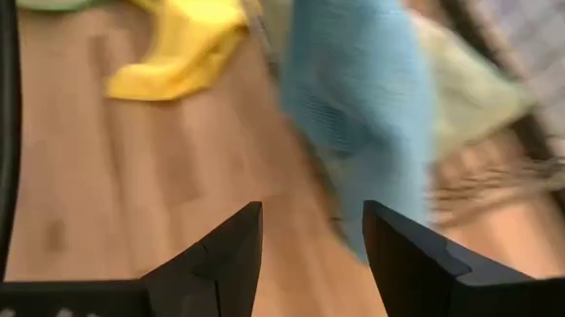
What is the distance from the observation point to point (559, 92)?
32.1cm

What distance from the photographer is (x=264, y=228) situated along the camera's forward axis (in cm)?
30.7

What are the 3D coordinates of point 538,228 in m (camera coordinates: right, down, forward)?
(0.247, 0.068, 0.298)

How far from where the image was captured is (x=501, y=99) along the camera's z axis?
10.35 inches

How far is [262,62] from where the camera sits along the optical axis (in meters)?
0.36

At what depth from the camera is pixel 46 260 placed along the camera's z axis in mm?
304

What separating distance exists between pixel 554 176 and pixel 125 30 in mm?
494

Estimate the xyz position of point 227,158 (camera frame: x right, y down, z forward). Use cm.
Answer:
(-5.7, -0.1, 32.7)

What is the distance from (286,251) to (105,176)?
0.659ft

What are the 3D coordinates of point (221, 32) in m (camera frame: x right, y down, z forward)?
(-0.066, -0.137, 0.343)

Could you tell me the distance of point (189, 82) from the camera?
342mm

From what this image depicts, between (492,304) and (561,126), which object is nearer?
(492,304)

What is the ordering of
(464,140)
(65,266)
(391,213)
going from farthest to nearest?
(65,266) > (464,140) > (391,213)

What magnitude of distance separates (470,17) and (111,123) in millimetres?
416

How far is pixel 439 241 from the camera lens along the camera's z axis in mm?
74

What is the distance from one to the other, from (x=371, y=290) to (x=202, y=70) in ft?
0.93

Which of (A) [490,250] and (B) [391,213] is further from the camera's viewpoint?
(A) [490,250]

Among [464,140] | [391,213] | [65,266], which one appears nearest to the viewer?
[391,213]

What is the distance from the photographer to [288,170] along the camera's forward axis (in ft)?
1.06

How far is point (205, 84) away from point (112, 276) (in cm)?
21.4

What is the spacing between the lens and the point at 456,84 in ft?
0.89

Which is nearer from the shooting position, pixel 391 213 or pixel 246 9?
pixel 391 213

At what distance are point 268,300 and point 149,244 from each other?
0.415ft
